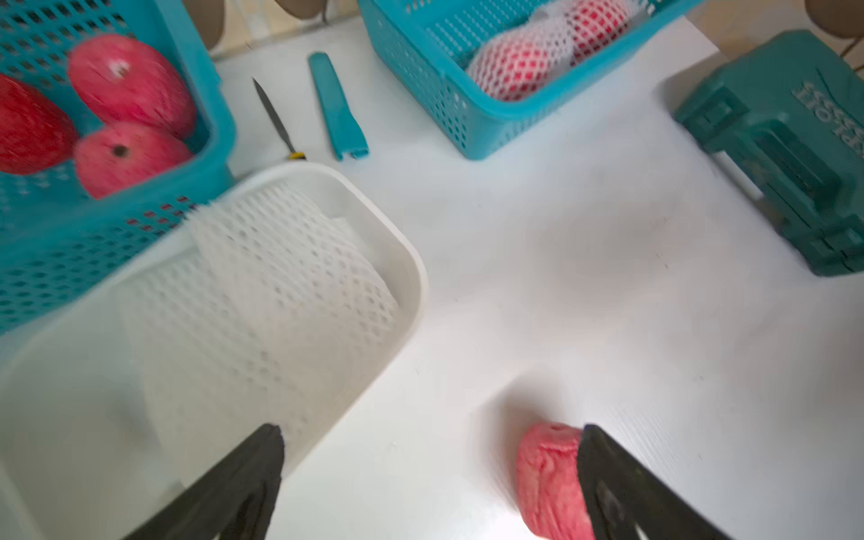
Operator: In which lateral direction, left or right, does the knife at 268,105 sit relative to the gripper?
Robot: Left for the knife at 268,105.
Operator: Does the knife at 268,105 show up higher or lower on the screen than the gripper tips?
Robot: The knife at 268,105 is higher in the photo.
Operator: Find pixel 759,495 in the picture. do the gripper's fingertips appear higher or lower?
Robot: In the picture, the gripper's fingertips appear higher than pixel 759,495.
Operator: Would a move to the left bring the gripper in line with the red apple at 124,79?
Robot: Yep
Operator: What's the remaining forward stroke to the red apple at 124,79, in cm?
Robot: Looks like 20.9 cm.
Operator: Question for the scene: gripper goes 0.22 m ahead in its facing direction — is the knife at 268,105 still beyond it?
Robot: Yep
